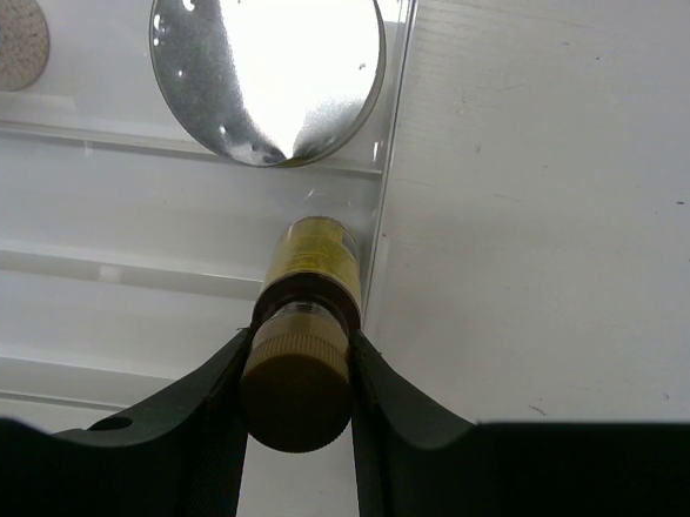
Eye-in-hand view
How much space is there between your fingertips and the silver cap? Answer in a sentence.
Right now, the silver cap is 7.8 cm from the gripper tips.
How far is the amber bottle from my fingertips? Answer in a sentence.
The gap from the gripper tips to the amber bottle is around 3.8 cm.
